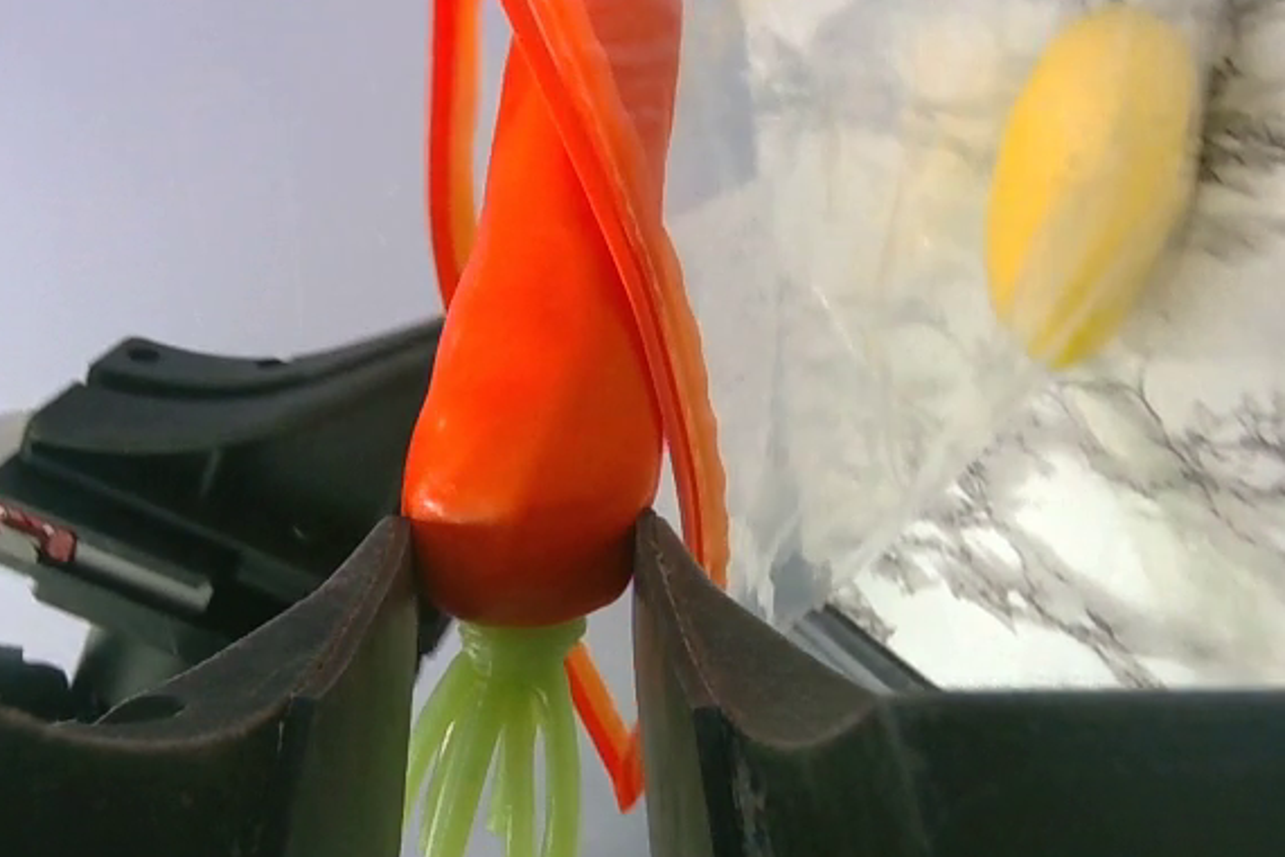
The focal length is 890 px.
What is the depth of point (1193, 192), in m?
0.294
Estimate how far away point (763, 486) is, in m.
0.690
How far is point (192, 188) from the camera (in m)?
0.567
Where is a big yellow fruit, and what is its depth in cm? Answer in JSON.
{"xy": [1096, 147], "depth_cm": 26.9}
